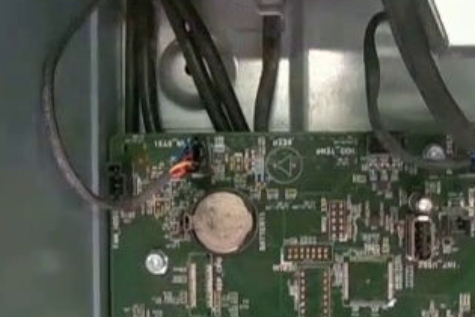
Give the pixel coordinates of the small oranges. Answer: I don't see the small oranges anywhere in the frame.
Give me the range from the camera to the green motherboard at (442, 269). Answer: 20.5 cm or so.
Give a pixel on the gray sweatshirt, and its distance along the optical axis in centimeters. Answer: No gray sweatshirt in view, so I can't say.
